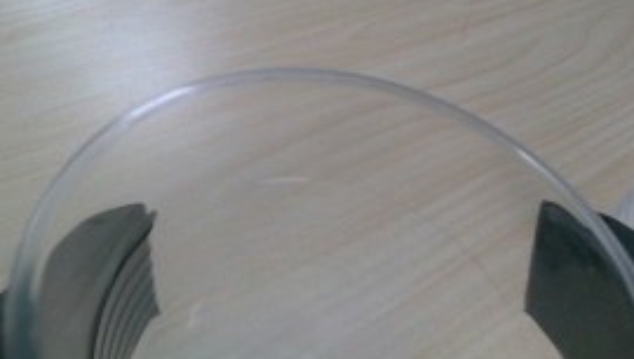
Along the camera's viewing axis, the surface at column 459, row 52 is 11.3 in out.
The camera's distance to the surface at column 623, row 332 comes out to 2.9 in.
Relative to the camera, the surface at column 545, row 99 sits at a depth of 10.6 in.
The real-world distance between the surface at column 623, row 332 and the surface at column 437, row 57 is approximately 8.8 in.
